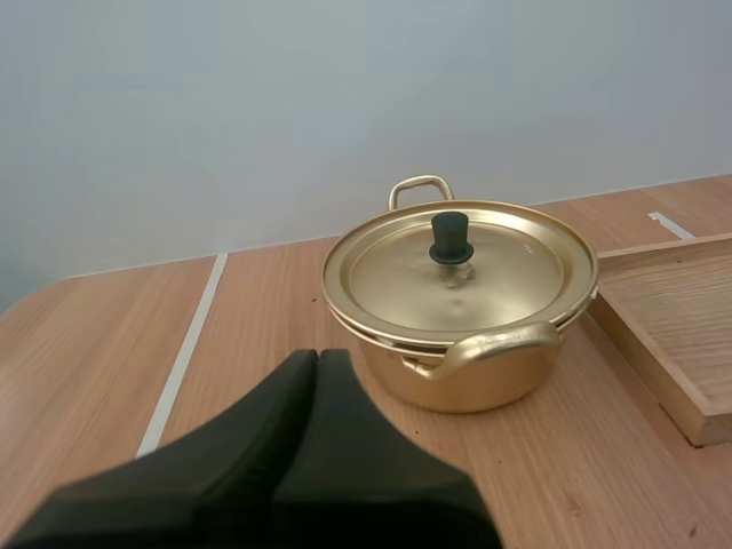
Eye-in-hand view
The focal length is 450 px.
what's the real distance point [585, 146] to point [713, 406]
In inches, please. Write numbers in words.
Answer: Twelve inches.
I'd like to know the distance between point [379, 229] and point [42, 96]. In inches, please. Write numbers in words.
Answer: Thirteen inches.
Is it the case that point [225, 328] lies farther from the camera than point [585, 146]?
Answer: No.
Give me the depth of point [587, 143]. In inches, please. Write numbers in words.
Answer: Eighteen inches.
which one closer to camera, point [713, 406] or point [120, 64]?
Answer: Point [713, 406].
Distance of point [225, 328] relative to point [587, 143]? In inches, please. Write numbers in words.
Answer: Sixteen inches.
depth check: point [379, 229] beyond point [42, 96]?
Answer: No.
